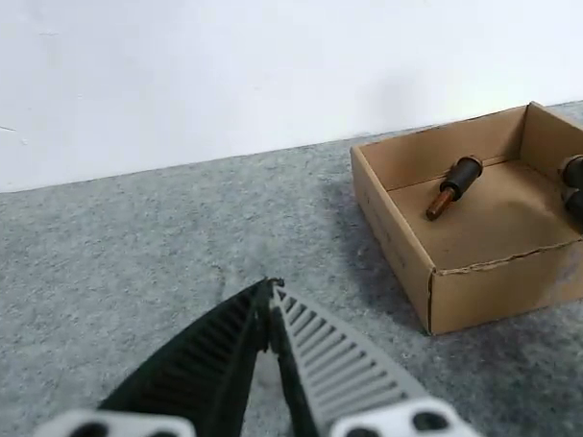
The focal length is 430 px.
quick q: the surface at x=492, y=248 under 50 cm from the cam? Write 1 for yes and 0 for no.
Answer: 1
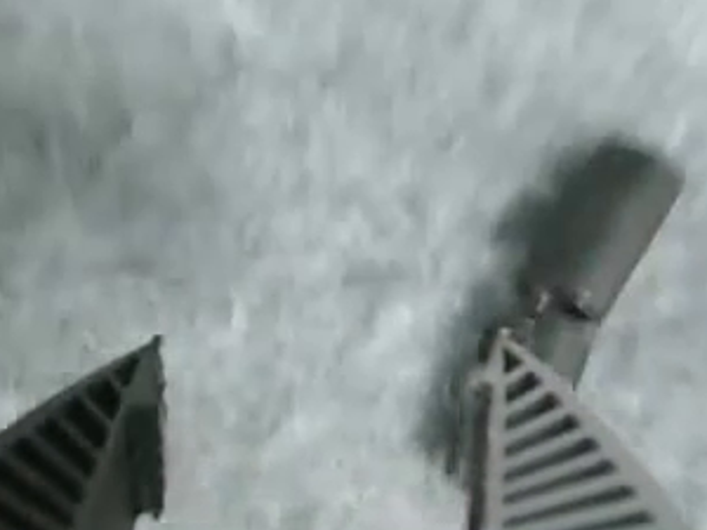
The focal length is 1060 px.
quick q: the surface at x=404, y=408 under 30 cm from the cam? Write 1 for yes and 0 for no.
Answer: 1
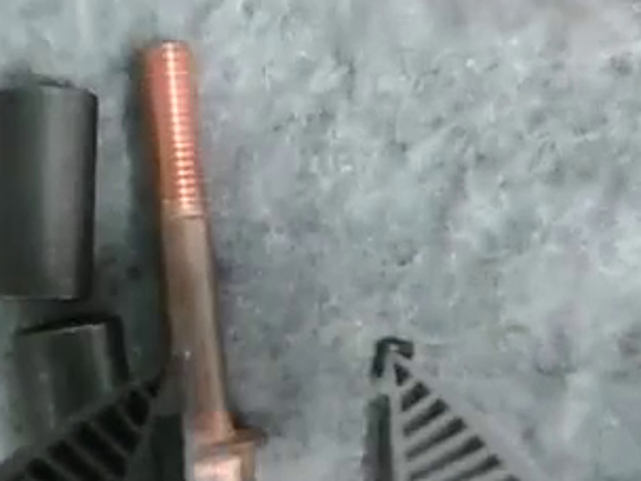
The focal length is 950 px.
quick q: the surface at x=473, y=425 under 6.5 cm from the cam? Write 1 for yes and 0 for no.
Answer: 0
